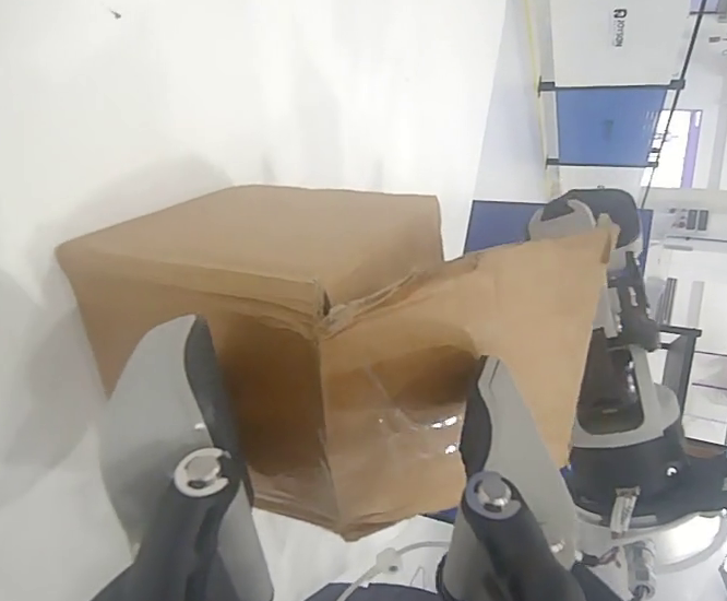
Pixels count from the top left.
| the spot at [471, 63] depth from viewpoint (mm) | 504 |
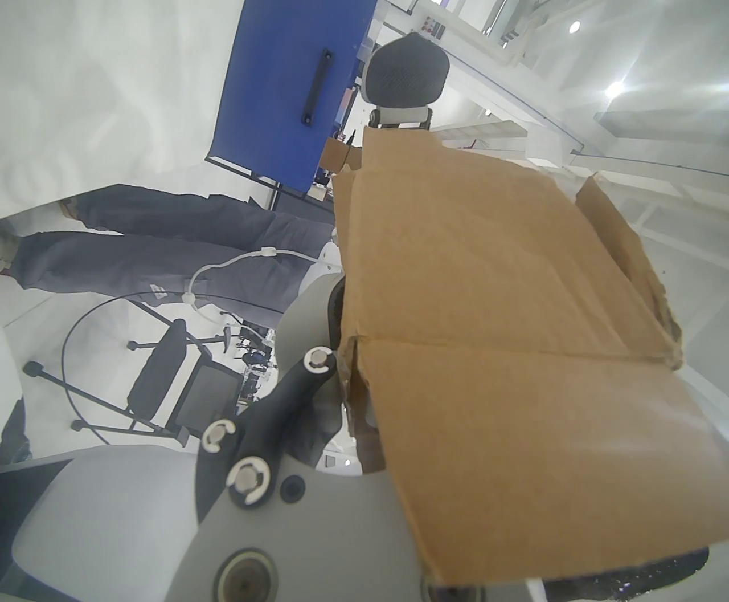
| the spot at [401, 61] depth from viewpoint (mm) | 170 |
